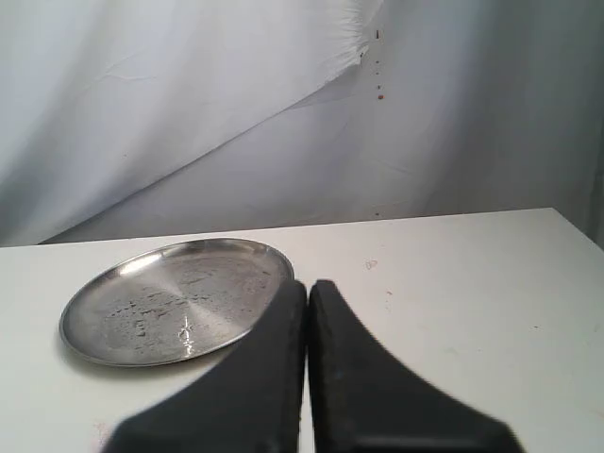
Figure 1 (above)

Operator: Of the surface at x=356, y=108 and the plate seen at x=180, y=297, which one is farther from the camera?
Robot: The surface at x=356, y=108.
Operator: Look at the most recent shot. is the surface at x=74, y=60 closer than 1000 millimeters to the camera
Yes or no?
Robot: Yes.
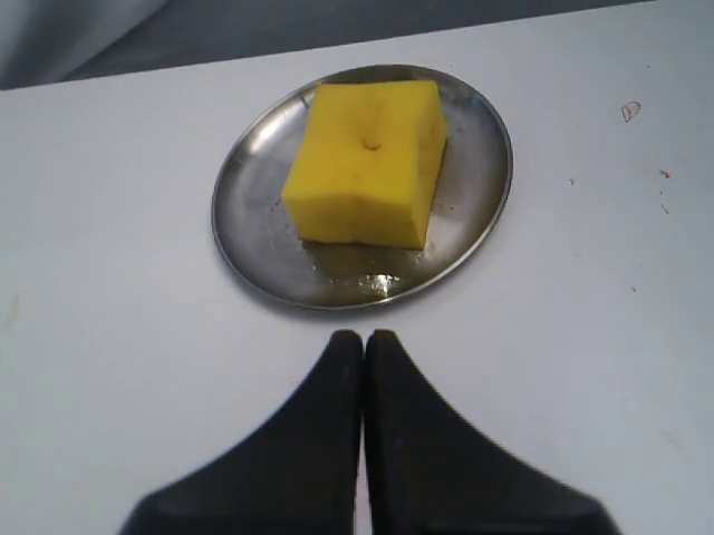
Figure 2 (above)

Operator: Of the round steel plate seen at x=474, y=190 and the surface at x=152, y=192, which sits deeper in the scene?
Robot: The surface at x=152, y=192.
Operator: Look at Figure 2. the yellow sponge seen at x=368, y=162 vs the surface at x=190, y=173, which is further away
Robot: The surface at x=190, y=173.
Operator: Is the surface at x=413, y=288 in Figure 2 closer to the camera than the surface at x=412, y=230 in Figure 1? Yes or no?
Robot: Yes.
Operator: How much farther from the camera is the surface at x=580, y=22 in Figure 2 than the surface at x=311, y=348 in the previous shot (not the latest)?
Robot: 428 millimeters.
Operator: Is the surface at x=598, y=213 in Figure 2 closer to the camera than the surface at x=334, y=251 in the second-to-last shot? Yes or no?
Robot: Yes.
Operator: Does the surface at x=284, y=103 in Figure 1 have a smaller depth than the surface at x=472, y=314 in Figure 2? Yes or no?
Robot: No.
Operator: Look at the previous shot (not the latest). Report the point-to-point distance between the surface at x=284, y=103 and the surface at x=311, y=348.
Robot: Approximately 810 millimeters.
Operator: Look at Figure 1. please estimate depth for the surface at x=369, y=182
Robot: Approximately 941 millimeters.
